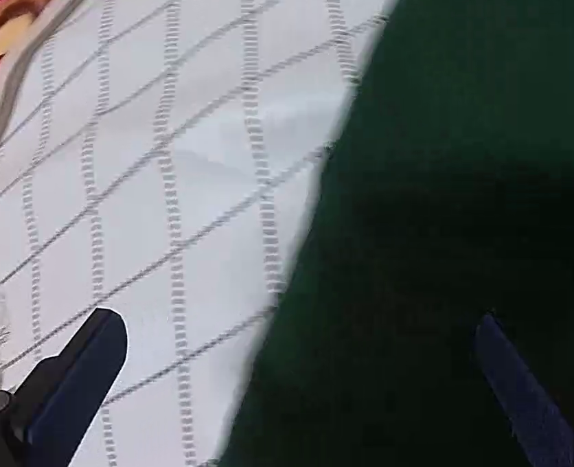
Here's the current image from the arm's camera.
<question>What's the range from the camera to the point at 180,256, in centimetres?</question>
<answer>That's 21.4 cm.</answer>
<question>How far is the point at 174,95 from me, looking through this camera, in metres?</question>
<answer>Estimated at 0.234 m.</answer>
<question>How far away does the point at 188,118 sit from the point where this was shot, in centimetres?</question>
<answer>About 22.8 cm from the camera.</answer>
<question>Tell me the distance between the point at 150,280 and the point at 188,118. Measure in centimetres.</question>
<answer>Approximately 9.2 cm.</answer>
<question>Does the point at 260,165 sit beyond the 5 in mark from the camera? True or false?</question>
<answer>True.</answer>
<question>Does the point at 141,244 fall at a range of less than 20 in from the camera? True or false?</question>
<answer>True.</answer>
